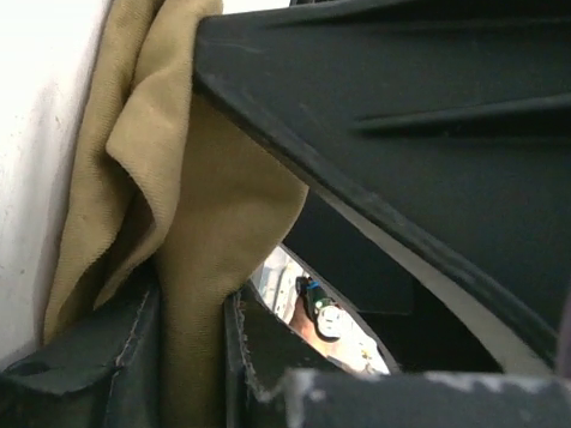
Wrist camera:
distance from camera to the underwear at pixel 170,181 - 0.096 metres.
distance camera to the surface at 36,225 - 0.083 metres.
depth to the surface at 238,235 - 0.116 metres.
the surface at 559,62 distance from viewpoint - 0.092 metres.
